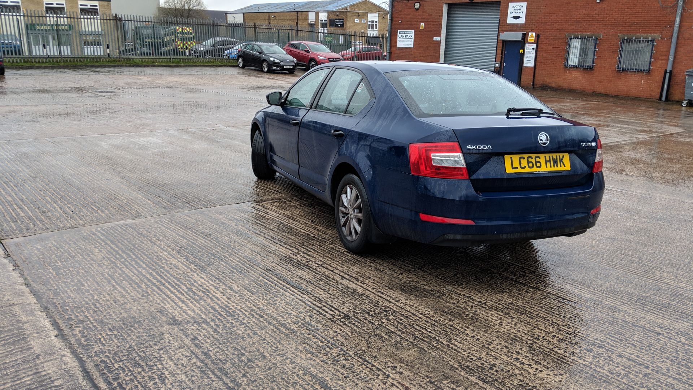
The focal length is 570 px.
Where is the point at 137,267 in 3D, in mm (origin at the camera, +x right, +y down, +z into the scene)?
(-1490, 514, 4086)

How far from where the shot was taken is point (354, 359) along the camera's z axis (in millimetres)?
2953

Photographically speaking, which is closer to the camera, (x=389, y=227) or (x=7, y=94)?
(x=389, y=227)

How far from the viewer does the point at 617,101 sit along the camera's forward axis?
810 inches

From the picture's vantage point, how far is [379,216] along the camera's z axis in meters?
4.06

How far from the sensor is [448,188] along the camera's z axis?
3.63 metres

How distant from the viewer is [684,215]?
5820 millimetres

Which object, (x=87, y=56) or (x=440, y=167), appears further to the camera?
(x=87, y=56)

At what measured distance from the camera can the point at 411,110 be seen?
4.09m

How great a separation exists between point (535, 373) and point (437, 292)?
1037mm

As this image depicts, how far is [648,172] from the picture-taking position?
26.1ft

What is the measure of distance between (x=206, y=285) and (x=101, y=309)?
2.17 ft

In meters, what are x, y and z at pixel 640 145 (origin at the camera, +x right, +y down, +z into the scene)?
(5.28, -0.89, 10.27)

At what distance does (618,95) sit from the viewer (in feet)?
72.6

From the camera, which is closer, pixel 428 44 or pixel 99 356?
pixel 99 356

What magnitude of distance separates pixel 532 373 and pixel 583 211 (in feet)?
4.92

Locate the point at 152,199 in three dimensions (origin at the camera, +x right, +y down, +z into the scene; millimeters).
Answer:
(-1955, 49, 5770)

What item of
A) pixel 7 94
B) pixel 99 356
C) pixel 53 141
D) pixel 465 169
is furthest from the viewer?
pixel 7 94

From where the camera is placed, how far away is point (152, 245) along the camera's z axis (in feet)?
14.9

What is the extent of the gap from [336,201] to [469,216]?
4.35 ft

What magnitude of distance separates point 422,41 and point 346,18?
138 feet

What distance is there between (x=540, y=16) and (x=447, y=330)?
23.9 m

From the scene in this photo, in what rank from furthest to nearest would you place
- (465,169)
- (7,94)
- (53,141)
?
1. (7,94)
2. (53,141)
3. (465,169)
